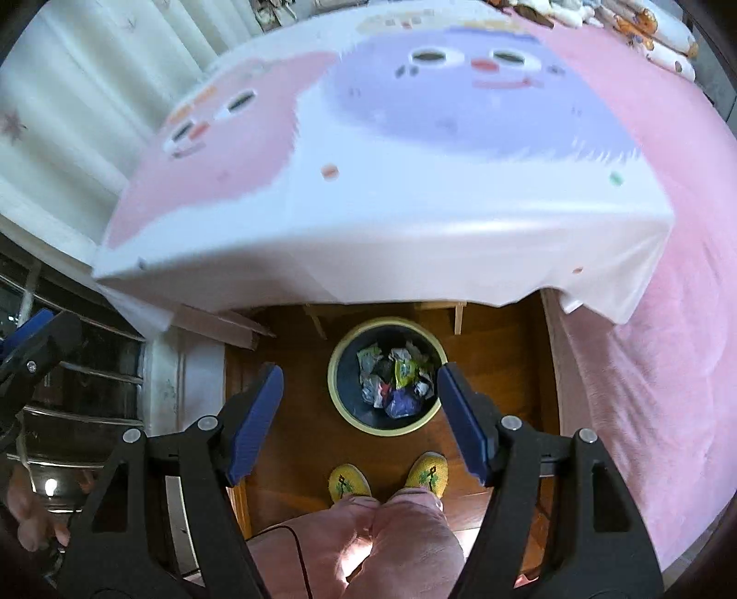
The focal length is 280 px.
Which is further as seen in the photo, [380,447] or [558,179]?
[380,447]

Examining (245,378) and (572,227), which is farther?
(245,378)

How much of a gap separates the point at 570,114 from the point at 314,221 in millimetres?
296

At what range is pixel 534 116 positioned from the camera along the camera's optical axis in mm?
204

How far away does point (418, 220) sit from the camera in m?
0.188

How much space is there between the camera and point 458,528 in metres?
0.588

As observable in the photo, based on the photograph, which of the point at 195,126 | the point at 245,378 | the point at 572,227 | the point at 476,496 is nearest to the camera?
the point at 572,227

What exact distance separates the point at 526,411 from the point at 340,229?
762mm

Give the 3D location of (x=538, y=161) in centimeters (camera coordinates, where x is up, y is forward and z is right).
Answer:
(11.1, 18.6, 14.5)

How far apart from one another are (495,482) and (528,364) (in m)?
0.785

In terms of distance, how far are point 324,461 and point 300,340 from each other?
1.324 ft

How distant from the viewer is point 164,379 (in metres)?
0.590

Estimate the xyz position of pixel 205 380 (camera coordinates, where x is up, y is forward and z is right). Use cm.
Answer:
(-26.3, 73.1, -48.6)

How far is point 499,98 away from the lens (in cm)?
22.0

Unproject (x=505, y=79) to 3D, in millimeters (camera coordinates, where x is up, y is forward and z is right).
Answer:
(254, 231, 165)

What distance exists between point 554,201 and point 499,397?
67.8 cm

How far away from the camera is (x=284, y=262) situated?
8.99 inches

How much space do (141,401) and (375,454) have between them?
0.675 m

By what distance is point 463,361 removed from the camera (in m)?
0.753

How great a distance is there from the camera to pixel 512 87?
22.3cm

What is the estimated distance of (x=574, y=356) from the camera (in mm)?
355

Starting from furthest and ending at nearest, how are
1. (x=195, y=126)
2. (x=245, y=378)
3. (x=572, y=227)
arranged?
(x=245, y=378) → (x=195, y=126) → (x=572, y=227)

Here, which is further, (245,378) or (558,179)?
(245,378)
